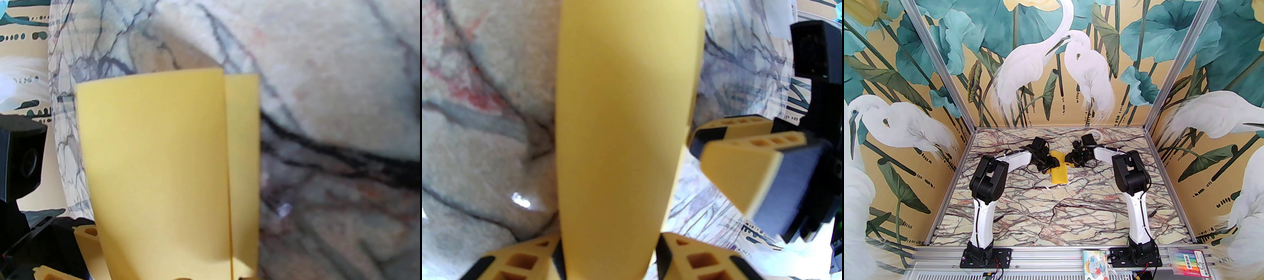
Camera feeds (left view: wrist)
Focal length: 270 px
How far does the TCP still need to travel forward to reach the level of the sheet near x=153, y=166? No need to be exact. About 1 in.
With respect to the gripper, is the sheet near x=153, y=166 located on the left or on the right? Left.
